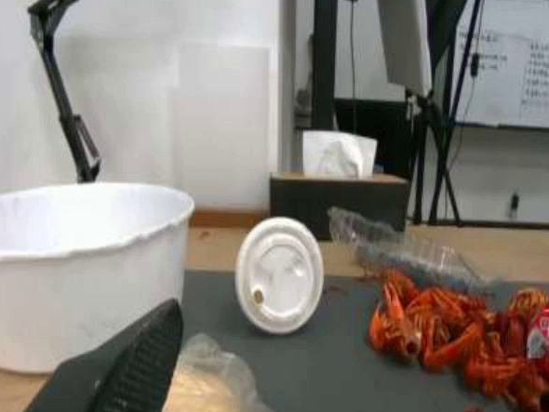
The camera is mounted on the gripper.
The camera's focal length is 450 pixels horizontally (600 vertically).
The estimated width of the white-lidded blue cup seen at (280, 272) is 9.0 cm.
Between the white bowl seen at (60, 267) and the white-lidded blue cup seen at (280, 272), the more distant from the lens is the white-lidded blue cup.
